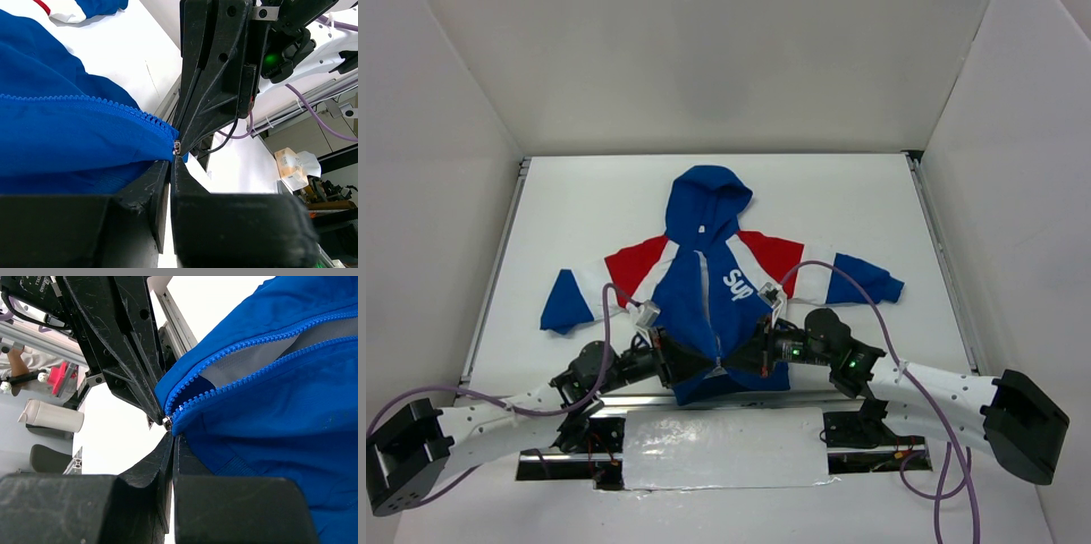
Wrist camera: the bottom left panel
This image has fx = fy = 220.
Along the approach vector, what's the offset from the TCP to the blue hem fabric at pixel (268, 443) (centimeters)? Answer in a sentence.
The approach-axis offset between the TCP and the blue hem fabric at pixel (268, 443) is 1.0 cm.
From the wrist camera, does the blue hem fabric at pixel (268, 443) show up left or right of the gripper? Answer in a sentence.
With the gripper as reference, the blue hem fabric at pixel (268, 443) sits to the right.
